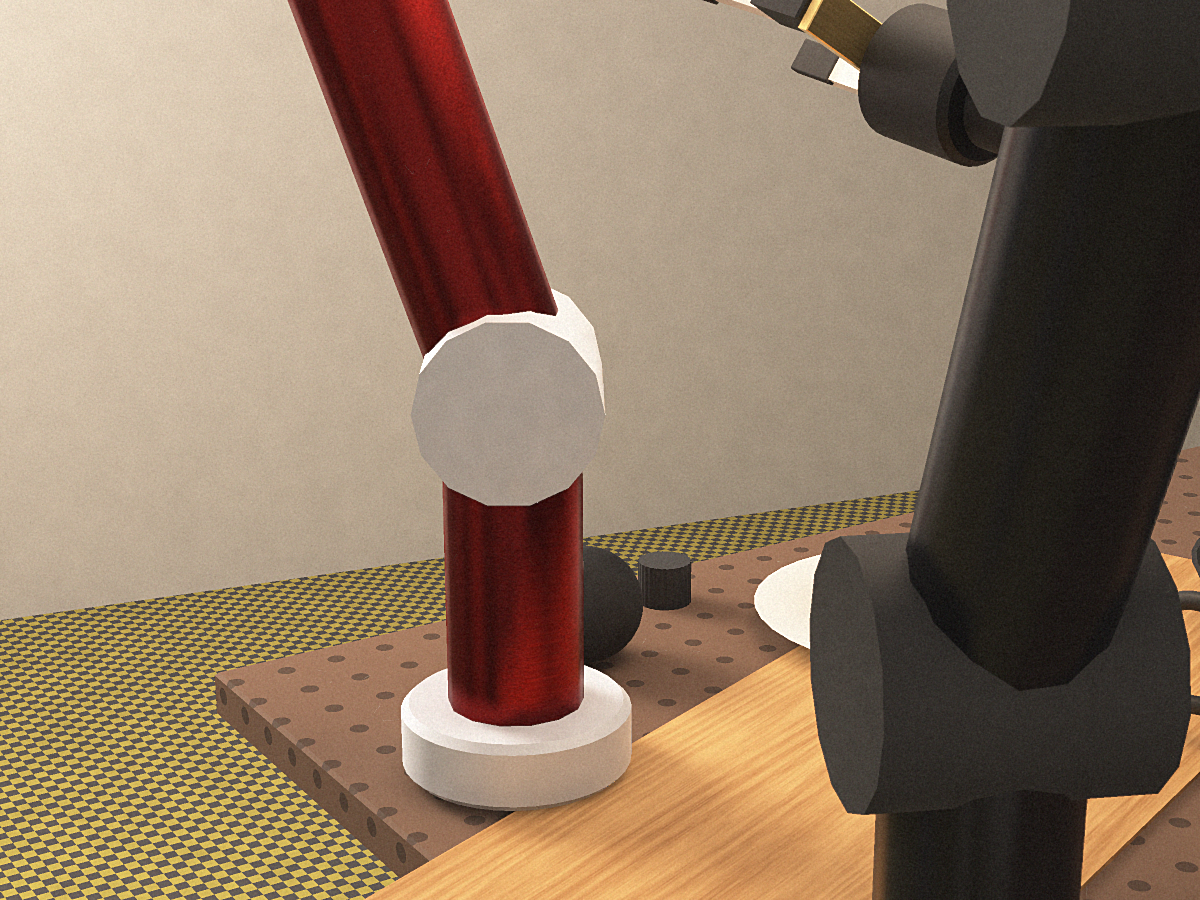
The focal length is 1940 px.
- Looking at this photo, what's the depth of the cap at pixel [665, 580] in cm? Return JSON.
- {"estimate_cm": 118.7}
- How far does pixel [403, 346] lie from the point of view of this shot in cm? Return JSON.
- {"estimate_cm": 365.9}
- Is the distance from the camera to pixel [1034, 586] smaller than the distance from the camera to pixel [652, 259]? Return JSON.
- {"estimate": true}
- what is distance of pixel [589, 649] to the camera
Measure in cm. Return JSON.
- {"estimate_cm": 108.7}
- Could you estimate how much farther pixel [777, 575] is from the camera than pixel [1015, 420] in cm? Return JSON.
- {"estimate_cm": 66.8}
